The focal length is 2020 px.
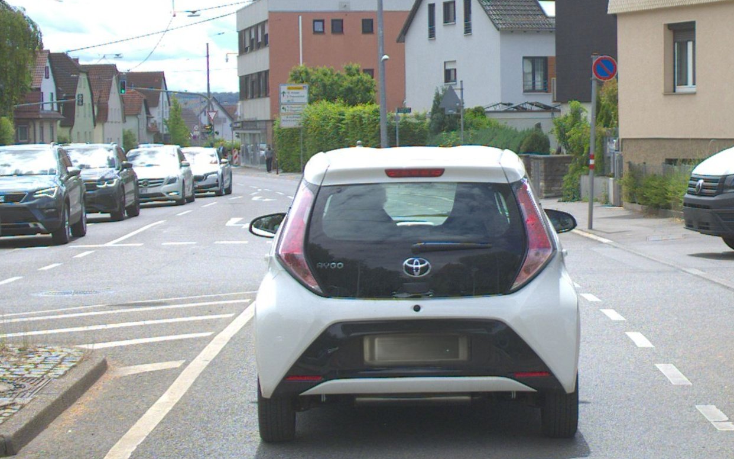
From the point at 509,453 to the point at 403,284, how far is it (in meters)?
1.07

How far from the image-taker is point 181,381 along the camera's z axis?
41.6 ft

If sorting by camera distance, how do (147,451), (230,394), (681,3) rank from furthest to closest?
(681,3) > (230,394) > (147,451)

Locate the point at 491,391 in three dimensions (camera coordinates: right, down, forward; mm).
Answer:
(580, 748, 9441)

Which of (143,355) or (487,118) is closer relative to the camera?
(143,355)

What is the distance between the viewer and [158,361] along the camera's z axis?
13.6 m

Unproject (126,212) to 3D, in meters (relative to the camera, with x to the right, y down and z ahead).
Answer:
(-4.96, -0.35, 41.91)

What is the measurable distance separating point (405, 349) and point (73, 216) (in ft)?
74.3

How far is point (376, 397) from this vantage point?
30.8ft

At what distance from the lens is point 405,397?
369 inches

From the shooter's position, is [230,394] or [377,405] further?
[230,394]

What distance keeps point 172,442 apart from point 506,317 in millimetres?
1975

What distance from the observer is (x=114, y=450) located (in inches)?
399

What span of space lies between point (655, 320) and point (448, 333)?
7.70 m

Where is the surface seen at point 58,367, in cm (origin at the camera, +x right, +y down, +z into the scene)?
(-191, 84, 1257)

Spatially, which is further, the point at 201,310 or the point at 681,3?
the point at 681,3

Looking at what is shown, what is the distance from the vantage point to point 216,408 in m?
11.6

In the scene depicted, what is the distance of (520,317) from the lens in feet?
31.0

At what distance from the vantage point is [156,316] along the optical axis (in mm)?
17584

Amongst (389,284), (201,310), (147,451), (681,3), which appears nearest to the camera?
(389,284)

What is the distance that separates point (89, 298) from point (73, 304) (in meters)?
1.10

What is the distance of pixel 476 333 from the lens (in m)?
9.43

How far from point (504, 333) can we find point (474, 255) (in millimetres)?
393
